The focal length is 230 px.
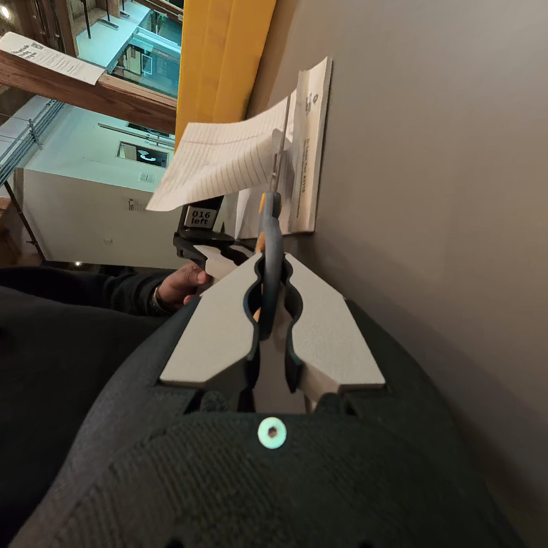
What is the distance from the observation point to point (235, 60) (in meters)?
0.313

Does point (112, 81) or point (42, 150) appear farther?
point (42, 150)

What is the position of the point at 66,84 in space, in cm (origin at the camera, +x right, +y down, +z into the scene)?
(-118.1, -108.3, 131.1)

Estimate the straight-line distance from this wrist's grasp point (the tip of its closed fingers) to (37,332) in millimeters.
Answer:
326

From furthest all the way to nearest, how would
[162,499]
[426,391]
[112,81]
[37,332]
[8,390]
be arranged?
[112,81]
[37,332]
[8,390]
[426,391]
[162,499]

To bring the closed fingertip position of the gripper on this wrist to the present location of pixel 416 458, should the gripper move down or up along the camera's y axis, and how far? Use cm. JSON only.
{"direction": "down", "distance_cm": 5.2}

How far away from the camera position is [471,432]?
0.081 metres

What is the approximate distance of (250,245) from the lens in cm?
30.8

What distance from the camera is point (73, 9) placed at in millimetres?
4669

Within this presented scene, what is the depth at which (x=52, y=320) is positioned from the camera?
0.970 ft

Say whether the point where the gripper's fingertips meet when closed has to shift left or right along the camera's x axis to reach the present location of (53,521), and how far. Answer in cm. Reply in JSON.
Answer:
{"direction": "left", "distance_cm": 3.9}

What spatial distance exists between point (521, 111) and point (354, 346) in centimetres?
9.5

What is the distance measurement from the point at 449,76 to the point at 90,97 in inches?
78.54

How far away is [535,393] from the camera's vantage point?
2.69 inches

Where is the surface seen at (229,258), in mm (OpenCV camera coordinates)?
(-53, -19, 272)

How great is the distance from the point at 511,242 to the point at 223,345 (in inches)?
3.95

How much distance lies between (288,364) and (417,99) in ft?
0.435

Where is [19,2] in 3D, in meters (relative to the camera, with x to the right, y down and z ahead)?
(-4.059, -4.327, 3.667)

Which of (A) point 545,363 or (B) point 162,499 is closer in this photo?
(B) point 162,499

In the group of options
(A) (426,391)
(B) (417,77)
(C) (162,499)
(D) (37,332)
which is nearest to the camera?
(C) (162,499)

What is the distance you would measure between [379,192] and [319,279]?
0.062m

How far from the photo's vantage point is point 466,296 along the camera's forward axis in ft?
0.281

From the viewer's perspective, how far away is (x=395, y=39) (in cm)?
12.2

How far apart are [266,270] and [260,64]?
14.45 inches

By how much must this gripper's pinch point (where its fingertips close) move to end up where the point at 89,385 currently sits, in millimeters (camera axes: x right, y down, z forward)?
(-209, 141, 108)

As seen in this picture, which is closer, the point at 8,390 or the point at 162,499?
the point at 162,499

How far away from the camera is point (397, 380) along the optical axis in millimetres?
65
